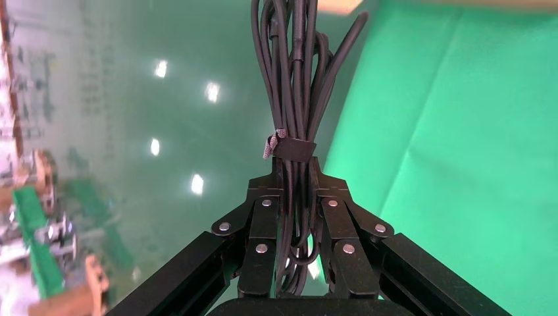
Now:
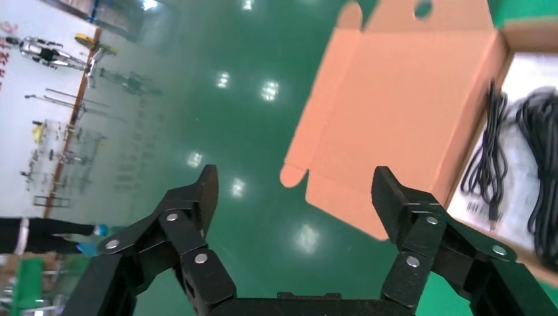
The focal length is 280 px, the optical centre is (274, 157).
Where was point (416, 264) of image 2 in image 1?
on the gripper
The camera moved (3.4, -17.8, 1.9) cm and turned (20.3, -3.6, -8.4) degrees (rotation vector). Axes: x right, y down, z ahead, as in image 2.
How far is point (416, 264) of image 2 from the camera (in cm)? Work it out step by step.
Match in image 1: it moves with the camera, so can't triangulate
Depth ≈ 8.7 cm
